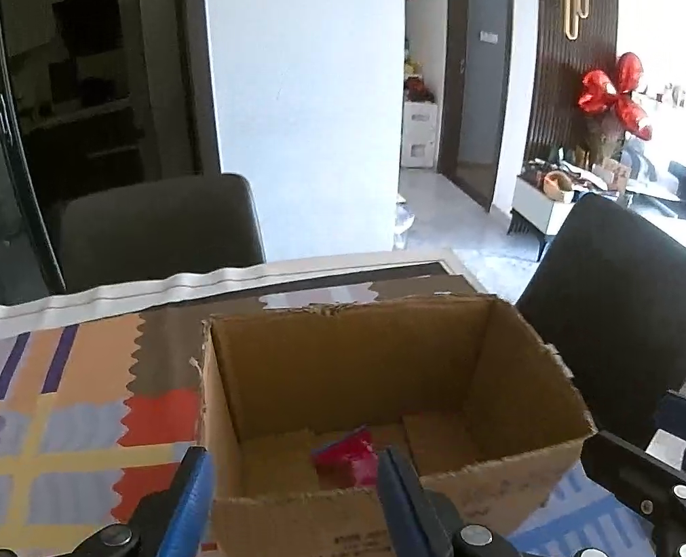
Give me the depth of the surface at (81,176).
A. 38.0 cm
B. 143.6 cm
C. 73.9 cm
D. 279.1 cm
D. 279.1 cm
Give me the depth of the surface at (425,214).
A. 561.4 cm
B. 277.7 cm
B. 277.7 cm
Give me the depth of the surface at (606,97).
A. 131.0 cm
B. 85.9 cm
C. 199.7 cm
C. 199.7 cm
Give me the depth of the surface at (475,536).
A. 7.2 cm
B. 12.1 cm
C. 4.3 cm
A. 7.2 cm
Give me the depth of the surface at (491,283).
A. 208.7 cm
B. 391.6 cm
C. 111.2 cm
A. 208.7 cm
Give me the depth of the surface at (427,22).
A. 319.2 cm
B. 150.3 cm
A. 319.2 cm
